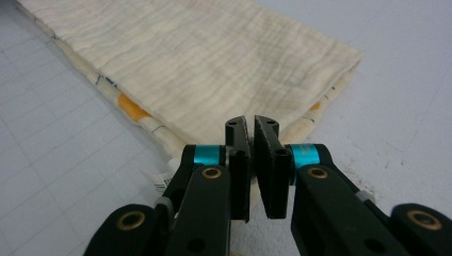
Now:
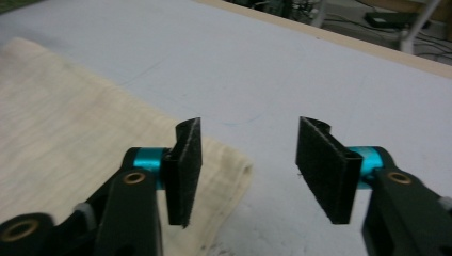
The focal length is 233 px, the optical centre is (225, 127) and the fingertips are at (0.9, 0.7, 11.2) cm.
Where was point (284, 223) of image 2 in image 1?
[379, 137]
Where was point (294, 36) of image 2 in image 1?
out of view
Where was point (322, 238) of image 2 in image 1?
[422, 156]
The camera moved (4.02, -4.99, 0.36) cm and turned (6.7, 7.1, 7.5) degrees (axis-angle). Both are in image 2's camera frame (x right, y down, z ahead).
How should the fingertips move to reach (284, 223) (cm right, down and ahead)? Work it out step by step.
Match in image 1: (379, 137)
Lens distortion: small
With the camera's turn undone = (379, 137) rotated by (-6.7, -7.1, -7.5) degrees = (343, 146)
Shift in y = 146 - 223 = -77 px
Pixels from centre = 146 - 127 = 19 px
Depth = (focal length * move down - pixels from centre * move ahead) / shift = (233 * (-4.99) - 19 * 0.36) / (-77) = (-1162.67 - 6.84) / (-77) = -1169.51 / (-77) = 15.2 cm
Right of the camera = (x - centre x) * depth / focal length = (284 - 225) * 15.2 / 233 = 3.8 cm
Down from the camera = (y - centre y) * depth / focal length = (223 - 127) * 15.2 / 233 = 6.3 cm
From the fingertips = (right, down, depth) - fingertips = (3.8, 6.3, 15.2) - (0.9, 0.7, 11.2) = (2.9, 5.6, 4.0) cm
Between the fingers? no
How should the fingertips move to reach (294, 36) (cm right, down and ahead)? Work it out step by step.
Match in image 1: out of view, so can't triangulate
Estimated depth ~ 30.9 cm
Right of the camera = (x - centre x) * depth / focal length = (294 - 225) * 30.9 / 233 = 9.2 cm
Down from the camera = (y - centre y) * depth / focal length = (36 - 127) * 30.9 / 233 = -12.1 cm
From the fingertips = (right, down, depth) - fingertips = (9.2, -12.1, 30.9) - (0.9, 0.7, 11.2) = (8.3, -12.8, 19.7) cm
Between the fingers? no
